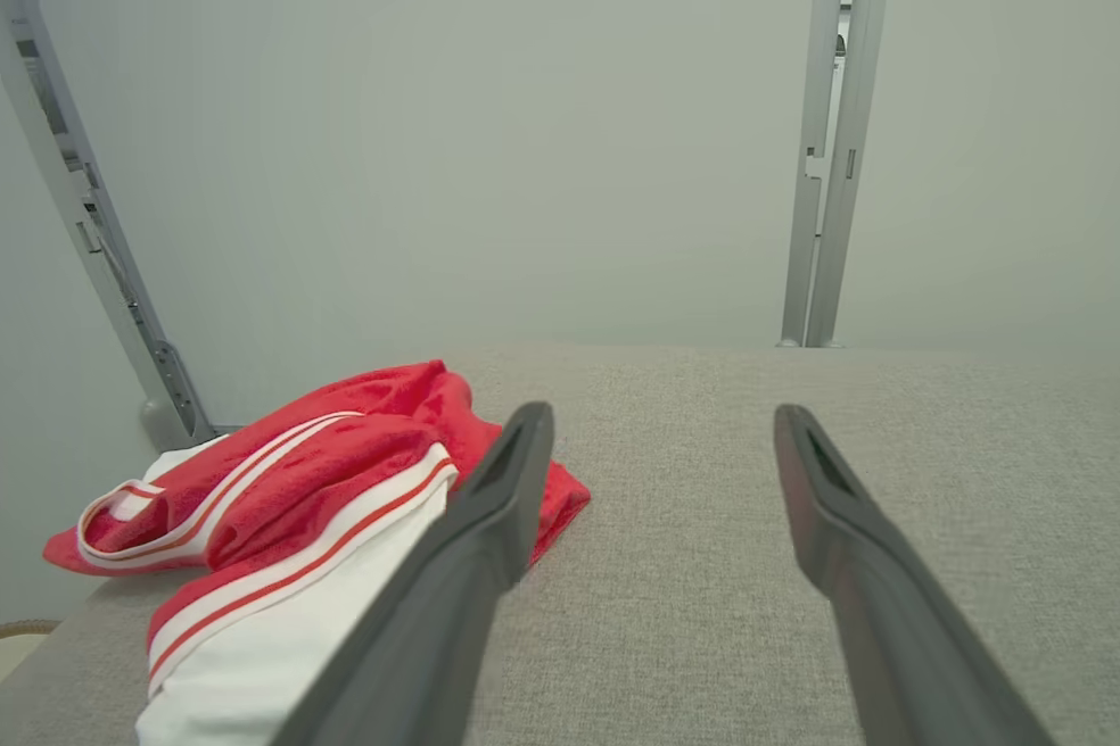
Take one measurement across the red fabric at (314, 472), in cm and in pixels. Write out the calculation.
Real span ≈ 19.6 cm
Opposite edges: (118, 575), (469, 393)
Span in pixels = sqrt((469 - 118)^2 + (575 - 393)^2) = 395 px
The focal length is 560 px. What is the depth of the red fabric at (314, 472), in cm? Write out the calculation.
Distance = focal length * real span / span in pixels = 560 * 19.6 / 395 = 27.8 cm
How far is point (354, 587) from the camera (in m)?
0.207
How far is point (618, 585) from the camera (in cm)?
25.4
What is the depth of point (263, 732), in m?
0.182
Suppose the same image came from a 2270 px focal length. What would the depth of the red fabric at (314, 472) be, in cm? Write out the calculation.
Distance = focal length * real span / span in pixels = 2270 * 19.6 / 395 = 112.6 cm
